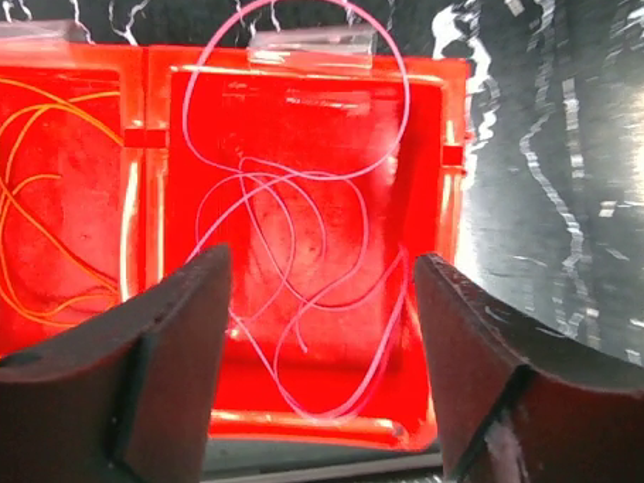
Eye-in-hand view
### Relative to the gripper, is the red plastic bin at pixel <303, 118> on the left?
Yep.

### How far is the red plastic bin at pixel <303, 118> beyond where the jaws currently end, along the gripper axis?
12.9 cm.

